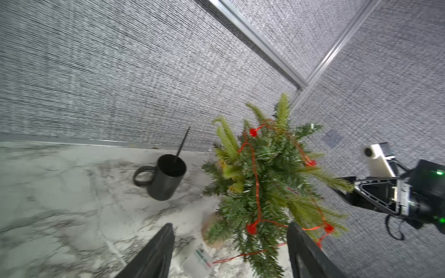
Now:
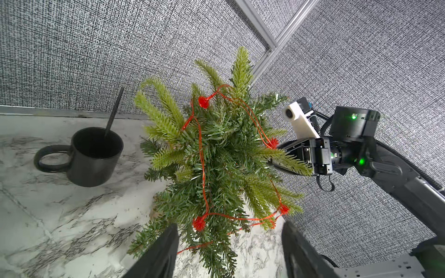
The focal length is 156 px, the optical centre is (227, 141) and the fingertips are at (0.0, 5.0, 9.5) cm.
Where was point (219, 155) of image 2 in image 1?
[266, 172]
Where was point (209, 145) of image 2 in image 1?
[259, 164]
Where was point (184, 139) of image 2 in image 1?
[241, 158]
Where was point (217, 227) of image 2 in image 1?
[267, 234]
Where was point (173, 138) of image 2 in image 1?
[233, 157]
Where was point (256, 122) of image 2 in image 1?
[296, 146]
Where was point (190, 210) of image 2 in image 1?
[244, 216]
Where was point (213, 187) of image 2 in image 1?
[261, 200]
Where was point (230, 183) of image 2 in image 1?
[277, 194]
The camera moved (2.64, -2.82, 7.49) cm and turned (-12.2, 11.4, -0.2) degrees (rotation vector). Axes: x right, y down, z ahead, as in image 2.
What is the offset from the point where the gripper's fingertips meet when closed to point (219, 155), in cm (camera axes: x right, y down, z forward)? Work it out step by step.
Match in image 1: (266, 172)
Lens distortion: small, but non-square pixels can throw off triangulation
Depth by eye ≈ 22.5 cm
Right of the camera = (x − centre x) × depth ÷ focal length = (219 − 227) × 22.5 ÷ 156 = -1.2 cm
Down from the camera = (y − centre y) × depth ÷ focal length = (155 − 141) × 22.5 ÷ 156 = 2.0 cm
Offset = (right, down, depth) − fingertips = (-1.2, 2.0, 22.5) − (0.0, 5.0, 9.5) = (-1.2, -3.0, 13.0) cm
Would closing now pinch that exact spot? no
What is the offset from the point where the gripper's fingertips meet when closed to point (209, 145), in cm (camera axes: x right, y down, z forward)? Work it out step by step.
Match in image 1: (259, 164)
Lens distortion: small
Without the rotation = (259, 164) rotated by (12.2, -11.4, 0.2) degrees = (227, 130)
Disparity in x = 227 − 209 = 18 px
Pixels from centre = 227 − 227 = 0 px
Depth = (focal length × move right − pixels from centre × move ahead) ÷ disparity = (156 × 2.64 − 0 × 7.49) ÷ 18 = (411.84 − 0) ÷ 18 = 411.84 ÷ 18 = 22.9 cm
Right of the camera = (x − centre x) × depth ÷ focal length = (209 − 227) × 22.9 ÷ 156 = -2.6 cm
Down from the camera = (y − centre y) × depth ÷ focal length = (145 − 141) × 22.9 ÷ 156 = 0.6 cm
Offset = (right, down, depth) − fingertips = (-2.6, 0.6, 22.9) − (0.0, 5.0, 9.5) = (-2.6, -4.4, 13.4) cm
Would closing now pinch that exact spot? no
